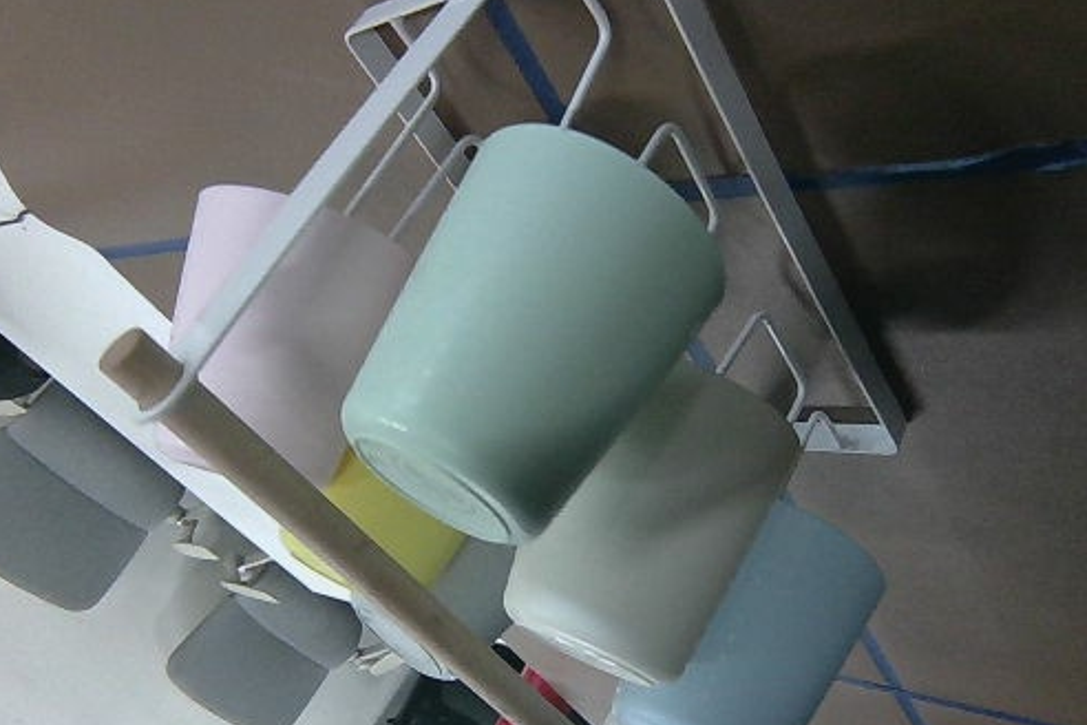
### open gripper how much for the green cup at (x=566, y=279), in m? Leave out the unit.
0.063

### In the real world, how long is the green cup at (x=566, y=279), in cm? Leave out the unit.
9.8

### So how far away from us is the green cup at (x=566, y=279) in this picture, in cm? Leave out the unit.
23.3

